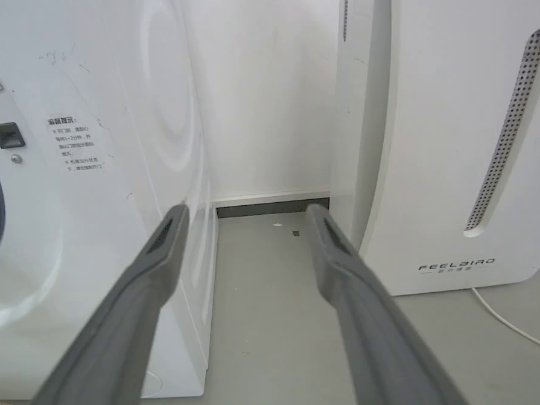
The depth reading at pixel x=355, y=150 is 19.8 inches.
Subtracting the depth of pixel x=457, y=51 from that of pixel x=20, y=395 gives 3.4 inches.
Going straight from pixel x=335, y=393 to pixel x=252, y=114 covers 24.4 inches.
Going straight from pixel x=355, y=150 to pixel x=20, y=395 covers 27.4 inches.
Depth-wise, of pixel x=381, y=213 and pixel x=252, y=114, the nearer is pixel x=381, y=213.
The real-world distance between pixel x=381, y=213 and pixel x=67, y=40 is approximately 18.1 inches.
